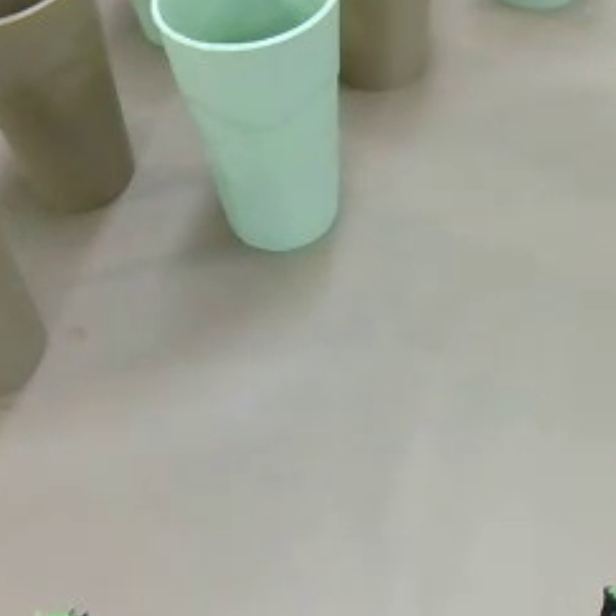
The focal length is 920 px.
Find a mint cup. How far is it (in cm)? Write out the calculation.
Location: (247, 13)
Edges: (183, 95), (338, 95)
Span in the image = 338 - 183 = 155 px
Actual span ≈ 7.5 cm
Depth = focal length × actual span / span in the image = 920 × 7.5 / 155 = 44.5 cm
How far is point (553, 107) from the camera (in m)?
0.561
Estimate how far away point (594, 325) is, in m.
0.474
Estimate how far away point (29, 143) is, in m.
0.506
